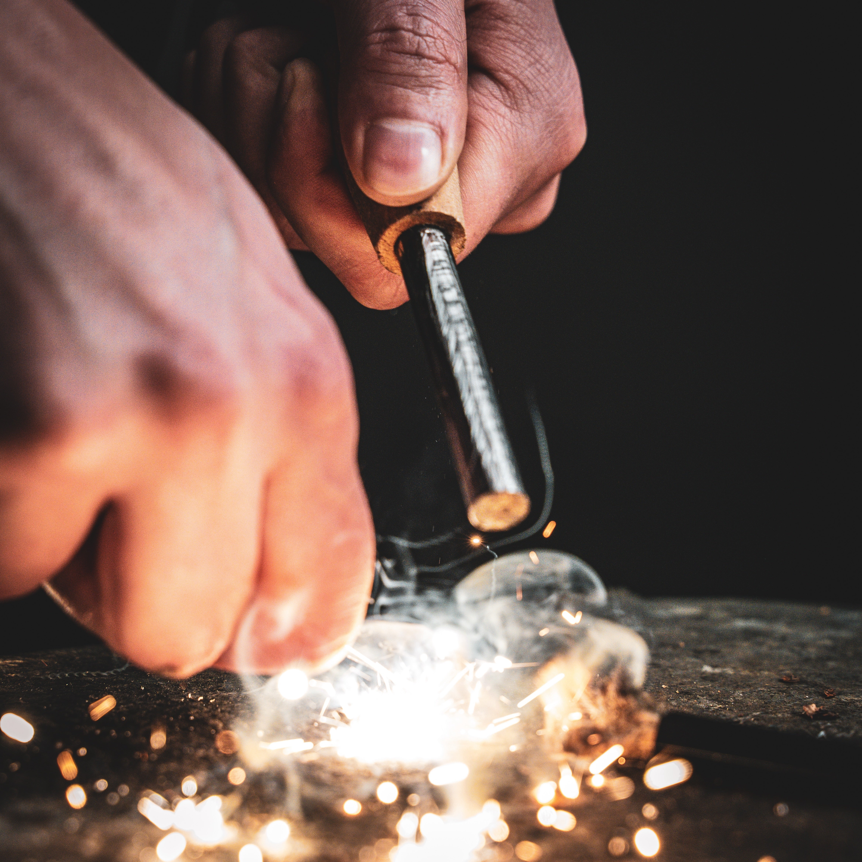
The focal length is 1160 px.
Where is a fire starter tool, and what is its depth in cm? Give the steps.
Location: (451, 346)
Opposite edges: (347, 172), (505, 529)
Apparent size = sqrt((505 - 347)^2 + (529 - 172)^2) = 390 px
True size: about 6.4 cm
Distance from the camera = focal length * true size / apparent size = 1160 * 6.4 / 390 = 19.0 cm
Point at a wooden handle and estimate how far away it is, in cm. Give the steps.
Location: (410, 217)
Opposite edges: (362, 222), (463, 214)
Apparent size = sqrt((463 - 362)^2 + (222 - 214)^2) = 101 px
True size: about 1.9 cm
Distance from the camera = focal length * true size / apparent size = 1160 * 1.9 / 101 = 21.8 cm
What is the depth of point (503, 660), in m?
0.240
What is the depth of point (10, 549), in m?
0.161
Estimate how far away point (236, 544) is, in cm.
17.2
